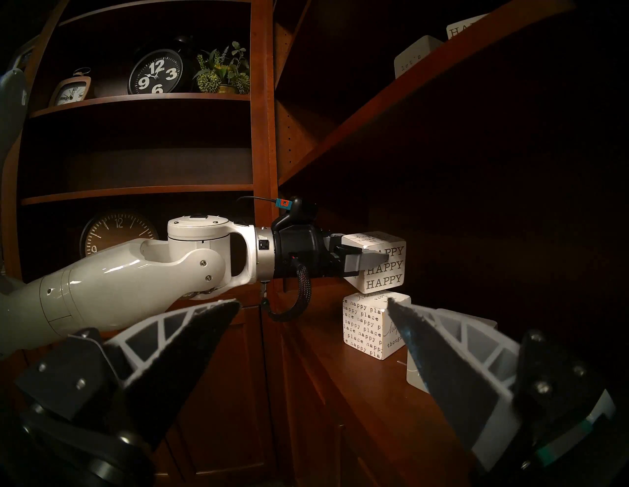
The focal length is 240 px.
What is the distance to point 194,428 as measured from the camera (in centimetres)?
64.4

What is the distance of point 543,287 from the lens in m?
0.284

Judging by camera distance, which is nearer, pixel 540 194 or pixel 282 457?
pixel 540 194

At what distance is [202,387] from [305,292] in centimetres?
62.3

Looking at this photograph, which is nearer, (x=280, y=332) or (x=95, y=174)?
(x=280, y=332)

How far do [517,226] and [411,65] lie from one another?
0.291 metres

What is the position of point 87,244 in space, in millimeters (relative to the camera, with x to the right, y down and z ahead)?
(-646, 15, 592)

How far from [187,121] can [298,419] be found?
92.7cm

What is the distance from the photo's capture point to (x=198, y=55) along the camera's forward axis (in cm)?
70.1

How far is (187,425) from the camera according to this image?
63.7cm

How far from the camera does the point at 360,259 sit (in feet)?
1.021

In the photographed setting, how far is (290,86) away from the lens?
0.573 m

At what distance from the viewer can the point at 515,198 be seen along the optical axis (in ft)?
1.061

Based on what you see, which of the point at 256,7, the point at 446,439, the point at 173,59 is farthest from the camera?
the point at 173,59

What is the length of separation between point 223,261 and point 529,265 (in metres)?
0.436

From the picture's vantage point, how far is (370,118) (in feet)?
0.661

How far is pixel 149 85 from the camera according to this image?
67.8 centimetres

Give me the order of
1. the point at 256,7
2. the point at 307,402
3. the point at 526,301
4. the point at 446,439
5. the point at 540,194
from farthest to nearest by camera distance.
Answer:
1. the point at 256,7
2. the point at 307,402
3. the point at 526,301
4. the point at 540,194
5. the point at 446,439

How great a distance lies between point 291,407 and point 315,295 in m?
0.311

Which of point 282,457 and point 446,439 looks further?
point 282,457

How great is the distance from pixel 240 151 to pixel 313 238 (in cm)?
72.3

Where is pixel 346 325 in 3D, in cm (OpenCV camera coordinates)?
(5.5, 13.6, 37.0)

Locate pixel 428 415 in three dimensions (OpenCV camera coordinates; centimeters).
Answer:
(11.8, 17.7, 21.0)
